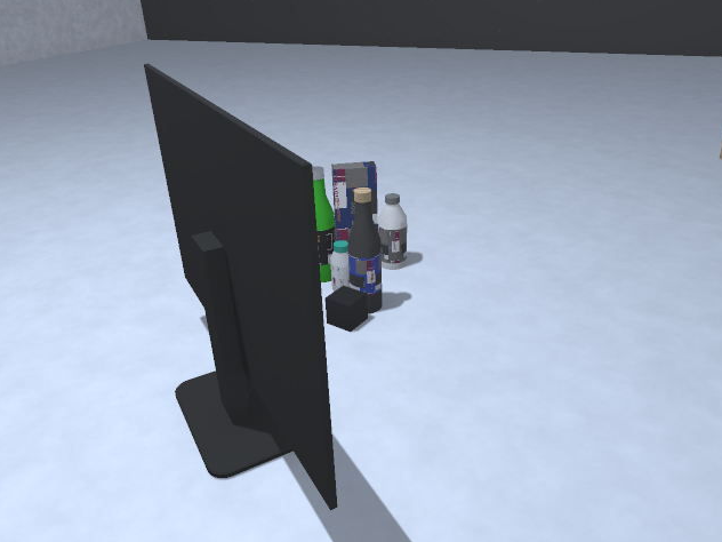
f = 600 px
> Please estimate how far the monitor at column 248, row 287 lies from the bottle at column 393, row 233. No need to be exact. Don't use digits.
fifty-nine centimetres
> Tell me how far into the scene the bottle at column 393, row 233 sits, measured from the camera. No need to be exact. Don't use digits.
one hundred twenty-two centimetres
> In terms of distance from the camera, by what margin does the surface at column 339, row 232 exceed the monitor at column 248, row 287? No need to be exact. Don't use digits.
sixty-seven centimetres
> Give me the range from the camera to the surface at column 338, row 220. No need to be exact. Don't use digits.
one hundred thirty-three centimetres
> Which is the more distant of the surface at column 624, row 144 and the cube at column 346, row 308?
the surface at column 624, row 144
